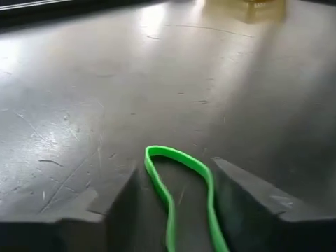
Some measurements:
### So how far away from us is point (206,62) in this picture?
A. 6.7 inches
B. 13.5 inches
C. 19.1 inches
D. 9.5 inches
A

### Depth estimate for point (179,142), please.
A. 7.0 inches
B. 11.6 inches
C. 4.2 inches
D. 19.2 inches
C

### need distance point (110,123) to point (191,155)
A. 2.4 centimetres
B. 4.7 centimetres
B

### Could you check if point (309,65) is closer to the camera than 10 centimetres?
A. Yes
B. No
B

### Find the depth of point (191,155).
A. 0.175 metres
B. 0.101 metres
B

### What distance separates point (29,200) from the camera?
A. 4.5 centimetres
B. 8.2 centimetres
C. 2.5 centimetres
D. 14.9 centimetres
B

